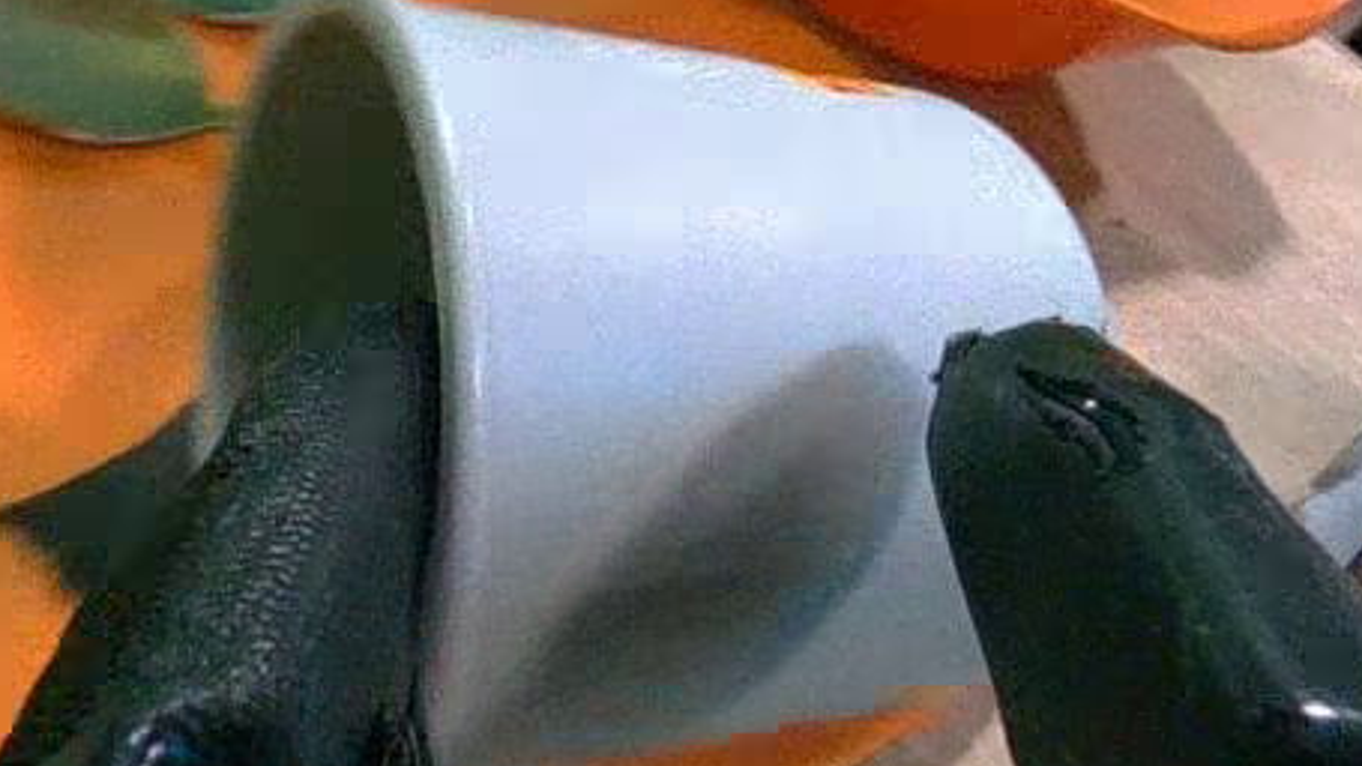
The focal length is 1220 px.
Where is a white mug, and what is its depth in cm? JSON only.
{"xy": [701, 267], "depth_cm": 9.9}
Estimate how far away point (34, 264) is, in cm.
17.6
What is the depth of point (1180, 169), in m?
0.349
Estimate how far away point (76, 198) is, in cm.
18.7
